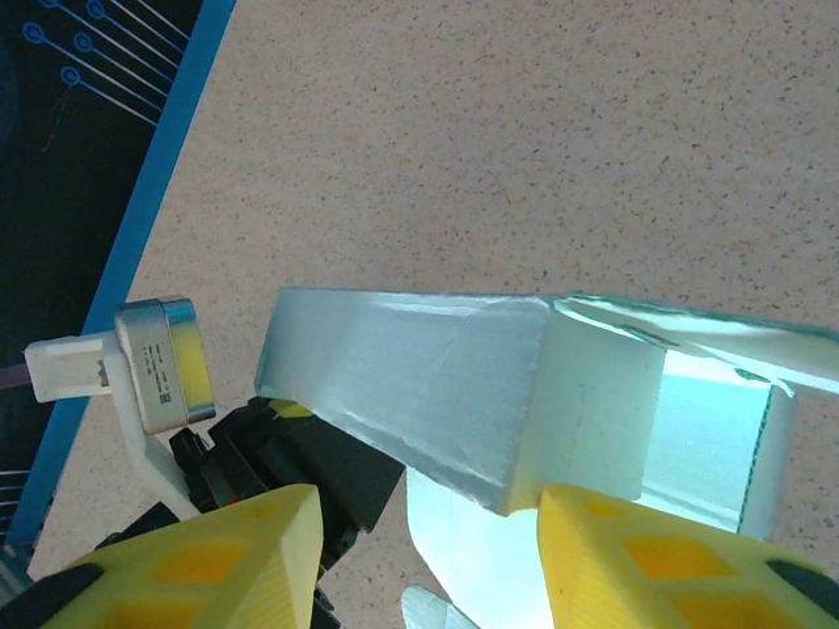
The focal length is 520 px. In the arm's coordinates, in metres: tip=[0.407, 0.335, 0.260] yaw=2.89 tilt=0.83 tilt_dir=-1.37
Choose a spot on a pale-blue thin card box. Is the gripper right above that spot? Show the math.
Pale-blue thin card box: at (431, 395)
Where the gripper would land: (606, 472)
Error right in the image: about -0.003 m
Error up in the image: about 0.022 m
Image right, in the arm's axes = (cos(yaw), sin(yaw)) = (cos(2.89), sin(2.89)) = (-0.969, 0.249)
Image up, in the arm's axes = (-sin(yaw), cos(yaw)) = (-0.249, -0.969)
Move = error right * image right + error up * image up = -0.003 * (-0.969, 0.249) + 0.022 * (-0.249, -0.969) = (-0.003, -0.022) m
Goal = tip + move = (0.407, 0.335) + (-0.003, -0.022) = (0.404, 0.313) m
Distance to move = sqrt((-0.003)^2 + (-0.022)^2) = 0.022 m
Lined up (within 0.02 m)? 0.022 >= 0.02, so no
